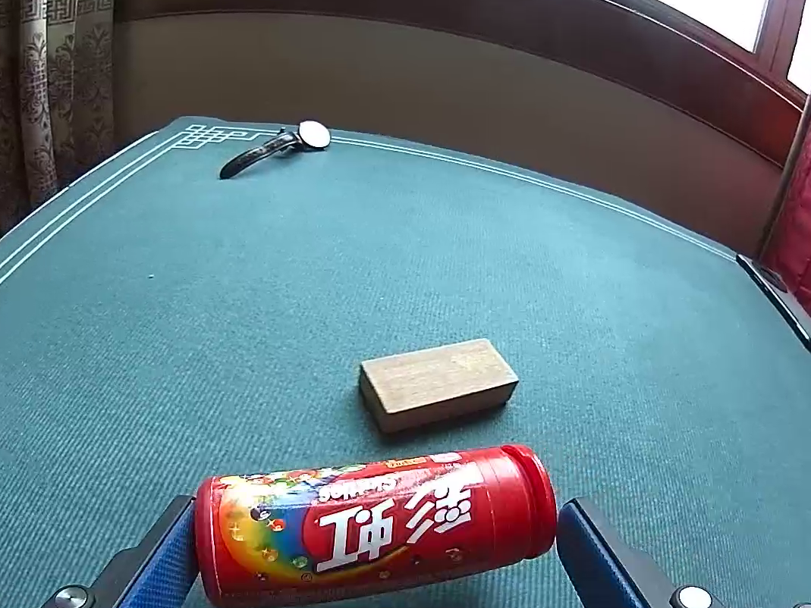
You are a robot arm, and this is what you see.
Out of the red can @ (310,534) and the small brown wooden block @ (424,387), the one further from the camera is the small brown wooden block.
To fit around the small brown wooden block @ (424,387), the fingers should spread 2.9 cm.
